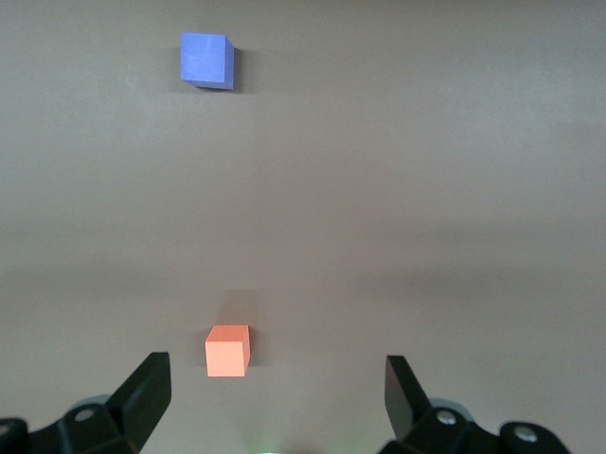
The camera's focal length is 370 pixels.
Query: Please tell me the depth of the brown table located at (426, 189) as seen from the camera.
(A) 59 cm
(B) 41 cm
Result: (A) 59 cm
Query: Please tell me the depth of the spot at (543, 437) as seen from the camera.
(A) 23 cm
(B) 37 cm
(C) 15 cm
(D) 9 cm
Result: (D) 9 cm
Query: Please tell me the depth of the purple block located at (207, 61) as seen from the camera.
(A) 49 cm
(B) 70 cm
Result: (A) 49 cm
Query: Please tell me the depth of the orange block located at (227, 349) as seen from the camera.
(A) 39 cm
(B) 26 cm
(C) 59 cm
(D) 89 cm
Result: (C) 59 cm
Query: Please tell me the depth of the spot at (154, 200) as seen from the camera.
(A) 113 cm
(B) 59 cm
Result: (B) 59 cm
